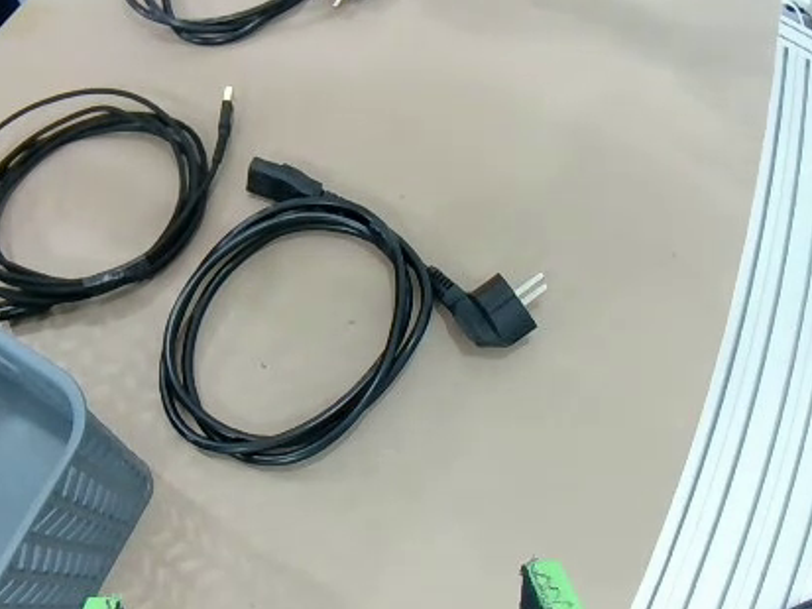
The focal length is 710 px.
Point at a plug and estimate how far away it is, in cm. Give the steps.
Position in the image: (490, 315)
Opposite edges: (486, 346), (488, 280)
Span in pixels = sqrt((488 - 486)^2 + (346 - 280)^2) = 66 px
True span ≈ 3.6 cm
Depth = focal length * true span / span in pixels = 710 * 3.6 / 66 = 38.7 cm
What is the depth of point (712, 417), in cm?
51.8
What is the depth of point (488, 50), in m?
0.458
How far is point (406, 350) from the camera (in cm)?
38.2
